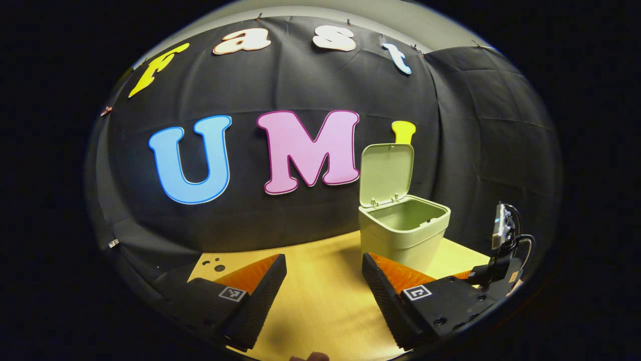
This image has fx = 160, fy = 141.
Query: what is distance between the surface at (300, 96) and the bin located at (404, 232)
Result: around 51.6 centimeters
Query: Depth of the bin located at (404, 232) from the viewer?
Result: around 26.6 centimeters
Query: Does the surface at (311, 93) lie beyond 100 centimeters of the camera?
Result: no
